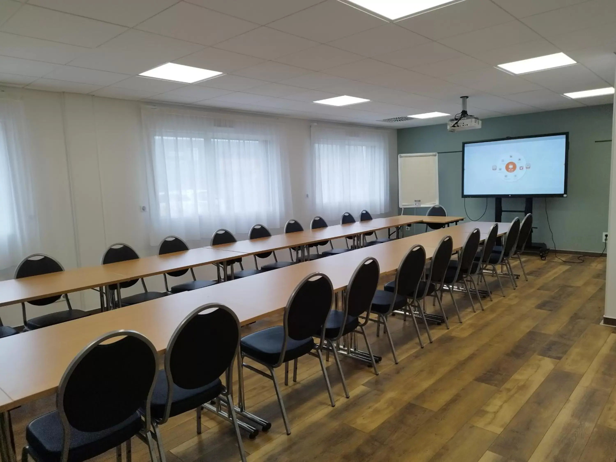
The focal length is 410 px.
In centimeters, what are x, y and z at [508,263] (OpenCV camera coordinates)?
(271, 43, 554)

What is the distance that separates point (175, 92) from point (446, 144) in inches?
239

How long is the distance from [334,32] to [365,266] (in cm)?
178

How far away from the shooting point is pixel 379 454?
2.22 metres

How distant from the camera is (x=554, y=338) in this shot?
3.71 m

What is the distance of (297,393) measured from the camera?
115 inches

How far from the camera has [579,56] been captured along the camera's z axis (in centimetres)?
396

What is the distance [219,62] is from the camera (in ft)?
12.3

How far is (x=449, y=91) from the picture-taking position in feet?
17.7

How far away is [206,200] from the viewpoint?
19.9ft

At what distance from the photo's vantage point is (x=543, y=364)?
3.21 metres

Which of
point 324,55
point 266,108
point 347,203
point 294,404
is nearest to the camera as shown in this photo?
point 294,404

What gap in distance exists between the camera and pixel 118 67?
377 cm

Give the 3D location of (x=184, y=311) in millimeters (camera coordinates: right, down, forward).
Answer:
(-733, 478, 2434)

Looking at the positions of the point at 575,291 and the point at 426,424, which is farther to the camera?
the point at 575,291

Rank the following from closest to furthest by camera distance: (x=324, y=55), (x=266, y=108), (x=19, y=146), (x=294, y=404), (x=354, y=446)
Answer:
(x=354, y=446) → (x=294, y=404) → (x=324, y=55) → (x=19, y=146) → (x=266, y=108)

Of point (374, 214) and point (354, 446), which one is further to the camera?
point (374, 214)

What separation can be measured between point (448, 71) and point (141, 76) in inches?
125

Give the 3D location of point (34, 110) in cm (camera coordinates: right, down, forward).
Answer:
(-304, -134, 456)

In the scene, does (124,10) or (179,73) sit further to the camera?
(179,73)

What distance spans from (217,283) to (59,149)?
116 inches

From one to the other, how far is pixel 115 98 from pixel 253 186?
2.35m

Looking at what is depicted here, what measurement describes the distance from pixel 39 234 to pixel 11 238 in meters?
0.28
